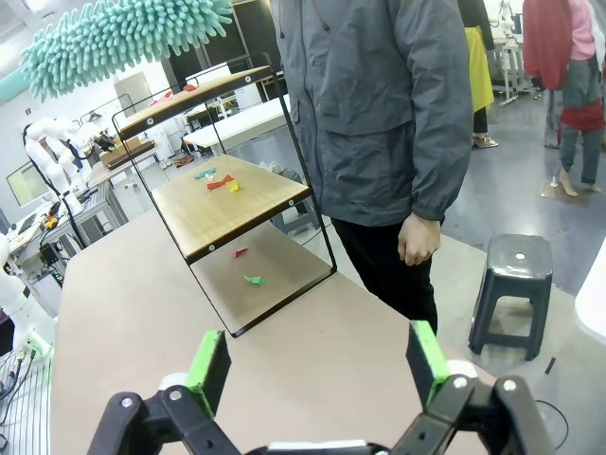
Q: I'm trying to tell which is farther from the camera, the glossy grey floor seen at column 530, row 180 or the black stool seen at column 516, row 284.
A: the glossy grey floor
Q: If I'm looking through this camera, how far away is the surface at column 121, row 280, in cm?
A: approx. 77.4 cm
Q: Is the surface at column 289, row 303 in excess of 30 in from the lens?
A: no
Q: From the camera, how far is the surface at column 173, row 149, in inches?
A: approx. 211.8 in
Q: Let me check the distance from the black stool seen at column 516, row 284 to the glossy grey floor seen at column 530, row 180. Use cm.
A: approx. 147.2 cm
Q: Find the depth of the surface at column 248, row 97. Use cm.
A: approx. 562.8 cm
